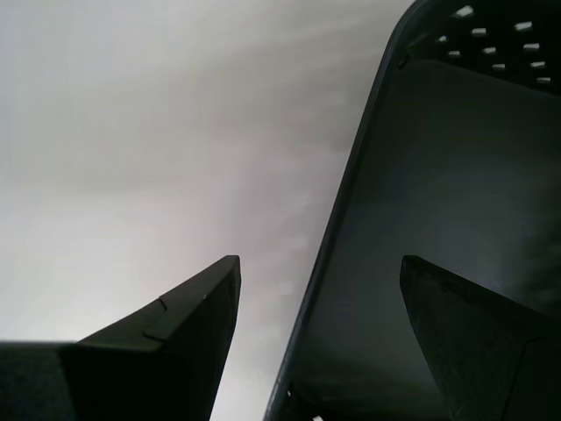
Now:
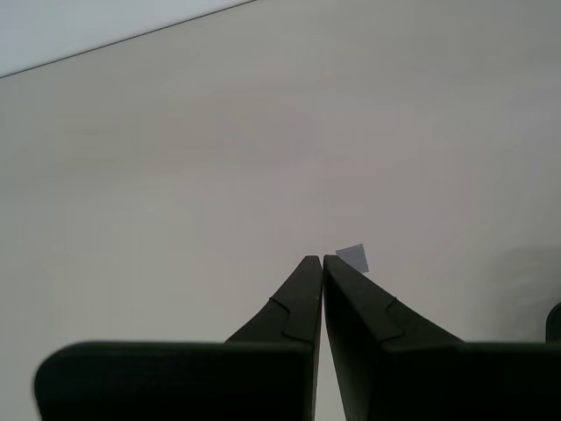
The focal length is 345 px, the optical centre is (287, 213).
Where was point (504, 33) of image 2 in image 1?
out of view
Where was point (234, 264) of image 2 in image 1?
out of view
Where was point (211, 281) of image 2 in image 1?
out of view
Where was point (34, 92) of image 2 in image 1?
out of view
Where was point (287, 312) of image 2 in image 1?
on the gripper
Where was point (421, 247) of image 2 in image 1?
out of view
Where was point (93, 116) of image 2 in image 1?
out of view
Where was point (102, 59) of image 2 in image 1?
out of view
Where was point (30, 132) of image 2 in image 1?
out of view
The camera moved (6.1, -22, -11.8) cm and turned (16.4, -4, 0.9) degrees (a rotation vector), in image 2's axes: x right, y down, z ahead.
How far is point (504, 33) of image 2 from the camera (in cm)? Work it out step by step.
Same point in image 1: out of view, so can't triangulate
Depth ≈ 30.0 cm
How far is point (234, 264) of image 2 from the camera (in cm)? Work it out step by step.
Same point in image 1: out of view, so can't triangulate
Depth ≈ 31.8 cm
